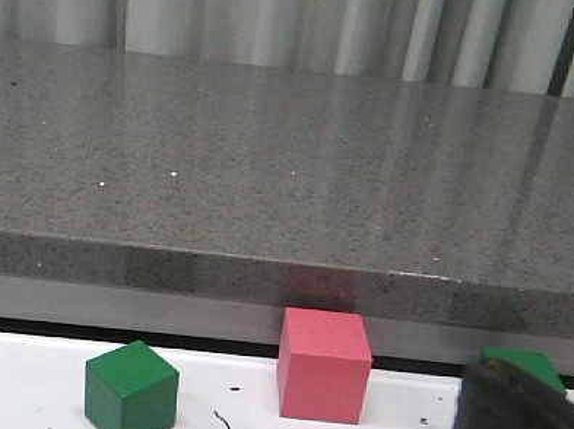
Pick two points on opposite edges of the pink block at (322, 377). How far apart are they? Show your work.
True span ≈ 8.0 cm
Endpoints: (318, 418), (330, 312)
Span in the image = √((330 − 318)² + (418 − 312)²) = 107 px
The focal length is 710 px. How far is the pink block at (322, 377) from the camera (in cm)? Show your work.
Depth = focal length × true span / span in the image = 710 × 8.0 / 107 = 53.1 cm
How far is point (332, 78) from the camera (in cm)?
109.2
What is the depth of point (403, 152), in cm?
81.3
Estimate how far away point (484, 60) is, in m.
1.13
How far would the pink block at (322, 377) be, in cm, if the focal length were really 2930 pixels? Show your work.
Depth = focal length × true span / span in the image = 2930 × 8.0 / 107 = 219.1 cm
